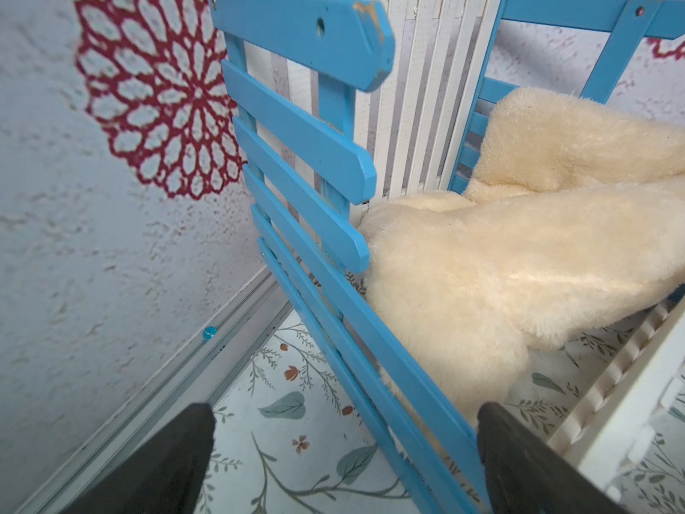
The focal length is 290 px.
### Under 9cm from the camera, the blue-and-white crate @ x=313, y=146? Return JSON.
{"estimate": false}

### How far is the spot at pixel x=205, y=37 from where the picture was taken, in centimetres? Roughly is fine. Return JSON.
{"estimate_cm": 25}

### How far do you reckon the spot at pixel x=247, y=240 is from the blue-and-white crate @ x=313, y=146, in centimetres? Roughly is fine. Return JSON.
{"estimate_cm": 25}

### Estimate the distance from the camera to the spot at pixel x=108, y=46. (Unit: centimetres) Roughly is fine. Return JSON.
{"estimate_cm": 20}

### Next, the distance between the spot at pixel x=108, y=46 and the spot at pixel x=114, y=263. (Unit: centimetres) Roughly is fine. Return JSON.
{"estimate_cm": 15}

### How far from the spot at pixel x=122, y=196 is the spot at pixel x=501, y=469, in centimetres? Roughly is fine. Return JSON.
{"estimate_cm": 28}

